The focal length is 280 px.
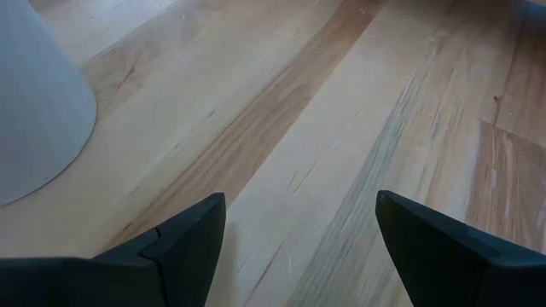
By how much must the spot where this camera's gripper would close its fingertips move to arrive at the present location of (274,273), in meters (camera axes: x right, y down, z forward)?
(-0.011, 0.029, 0.003)

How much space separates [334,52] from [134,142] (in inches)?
5.16

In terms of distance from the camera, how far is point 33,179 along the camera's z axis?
120 mm

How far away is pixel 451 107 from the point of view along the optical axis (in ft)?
0.52

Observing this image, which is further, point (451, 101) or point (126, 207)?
point (451, 101)

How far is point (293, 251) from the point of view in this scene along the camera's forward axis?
0.12 metres

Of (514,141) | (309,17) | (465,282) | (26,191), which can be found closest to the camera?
(465,282)

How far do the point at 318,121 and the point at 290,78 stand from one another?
0.04 metres

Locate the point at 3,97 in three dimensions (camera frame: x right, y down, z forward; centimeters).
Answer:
(-9.5, -2.0, 9.6)

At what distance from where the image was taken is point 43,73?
109mm

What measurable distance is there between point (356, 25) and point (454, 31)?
7.0cm

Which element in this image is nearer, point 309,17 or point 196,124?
point 196,124

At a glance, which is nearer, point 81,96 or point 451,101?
point 81,96

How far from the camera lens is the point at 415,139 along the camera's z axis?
14.7 centimetres

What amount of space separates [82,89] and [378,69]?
166 millimetres

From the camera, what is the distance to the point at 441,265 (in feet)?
0.23

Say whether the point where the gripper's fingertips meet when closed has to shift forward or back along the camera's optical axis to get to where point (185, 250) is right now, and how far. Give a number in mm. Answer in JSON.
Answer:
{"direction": "back", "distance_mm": 39}

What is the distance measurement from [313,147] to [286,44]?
0.258 feet

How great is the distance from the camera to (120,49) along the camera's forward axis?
0.565 feet

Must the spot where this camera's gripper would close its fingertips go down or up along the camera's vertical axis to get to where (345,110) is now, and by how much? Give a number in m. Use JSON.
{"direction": "up", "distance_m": 0.045}

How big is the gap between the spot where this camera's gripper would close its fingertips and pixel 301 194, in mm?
21

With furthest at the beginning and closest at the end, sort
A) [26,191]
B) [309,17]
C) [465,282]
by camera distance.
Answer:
[309,17], [26,191], [465,282]

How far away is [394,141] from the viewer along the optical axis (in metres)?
0.15

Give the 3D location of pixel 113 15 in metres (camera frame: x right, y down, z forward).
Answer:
(-0.112, -0.097, 0.188)

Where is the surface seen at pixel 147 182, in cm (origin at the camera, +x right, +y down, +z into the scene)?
(-6.1, 1.2, 13.0)

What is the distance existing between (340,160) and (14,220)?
0.15 meters

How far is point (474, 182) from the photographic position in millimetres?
136
